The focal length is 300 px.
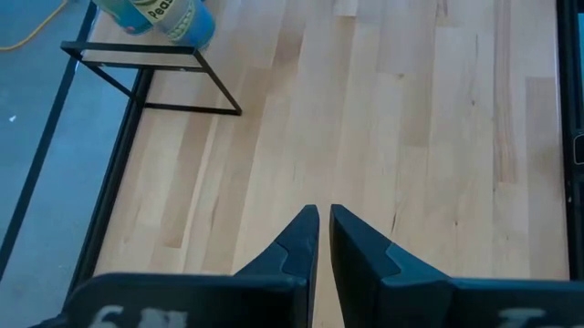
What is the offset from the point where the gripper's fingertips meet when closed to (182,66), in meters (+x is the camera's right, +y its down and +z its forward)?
(-0.161, -0.156, 0.289)

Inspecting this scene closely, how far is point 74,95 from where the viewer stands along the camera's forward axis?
166.4 cm

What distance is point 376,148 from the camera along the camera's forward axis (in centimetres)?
48.0

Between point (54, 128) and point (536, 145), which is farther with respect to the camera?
point (54, 128)

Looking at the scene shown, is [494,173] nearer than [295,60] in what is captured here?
Yes

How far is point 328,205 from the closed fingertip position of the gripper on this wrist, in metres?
0.364

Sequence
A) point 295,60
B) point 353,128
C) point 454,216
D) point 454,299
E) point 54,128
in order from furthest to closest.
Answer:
point 54,128 → point 295,60 → point 353,128 → point 454,216 → point 454,299

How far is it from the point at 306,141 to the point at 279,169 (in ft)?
0.215

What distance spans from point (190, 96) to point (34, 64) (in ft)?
6.260

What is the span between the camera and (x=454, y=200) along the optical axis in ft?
1.447

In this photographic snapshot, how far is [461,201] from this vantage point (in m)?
0.440

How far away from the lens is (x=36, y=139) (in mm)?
1622

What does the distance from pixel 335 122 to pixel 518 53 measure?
1.061 ft

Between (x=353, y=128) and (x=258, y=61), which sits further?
(x=258, y=61)

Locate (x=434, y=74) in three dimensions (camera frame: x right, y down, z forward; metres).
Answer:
(0.237, -0.157, 0.497)

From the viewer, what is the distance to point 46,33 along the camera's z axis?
1.830m

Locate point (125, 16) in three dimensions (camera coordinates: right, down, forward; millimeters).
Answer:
(-229, -204, 396)

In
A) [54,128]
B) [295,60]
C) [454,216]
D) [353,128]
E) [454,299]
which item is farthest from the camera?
[54,128]

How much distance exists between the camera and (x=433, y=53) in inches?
19.95

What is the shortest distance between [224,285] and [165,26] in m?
0.404

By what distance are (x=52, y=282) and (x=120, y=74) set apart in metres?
1.386

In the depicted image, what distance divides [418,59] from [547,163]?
25.4 cm

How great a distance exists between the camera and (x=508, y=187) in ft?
1.426

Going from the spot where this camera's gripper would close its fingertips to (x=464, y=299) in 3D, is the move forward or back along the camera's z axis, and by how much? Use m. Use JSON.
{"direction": "back", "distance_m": 0.074}

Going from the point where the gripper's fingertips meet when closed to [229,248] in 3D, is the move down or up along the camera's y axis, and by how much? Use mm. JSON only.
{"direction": "down", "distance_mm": 112}

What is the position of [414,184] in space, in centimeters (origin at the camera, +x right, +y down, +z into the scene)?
(18.6, 2.7, 45.6)

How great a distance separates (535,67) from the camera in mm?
474
